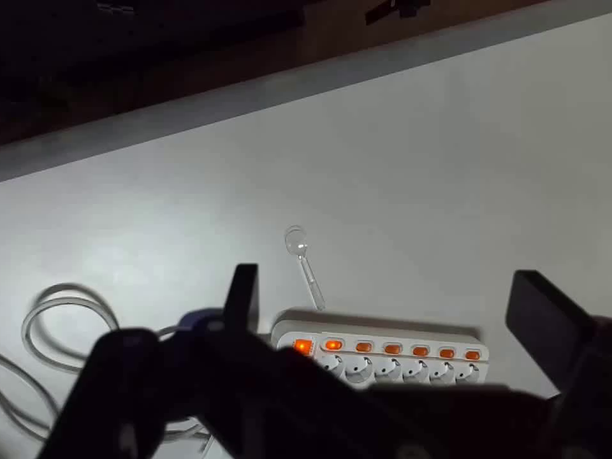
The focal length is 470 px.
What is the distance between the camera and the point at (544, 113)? The camera is separated from the point at (544, 113) by 636mm.
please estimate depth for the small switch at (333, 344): The small switch at (333, 344) lies at roughly 594mm from the camera.
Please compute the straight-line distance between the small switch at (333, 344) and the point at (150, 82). The 3D distance between the small switch at (333, 344) and the point at (150, 82) comes to 862mm.
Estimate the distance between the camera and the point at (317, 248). The distance between the lens and the point at (317, 248) is 594mm.
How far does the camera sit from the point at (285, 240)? Measured from the camera, the point at (285, 240) is 581mm away.
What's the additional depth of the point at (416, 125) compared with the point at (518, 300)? In this image, the point at (416, 125) is behind the point at (518, 300) by roughly 433mm.
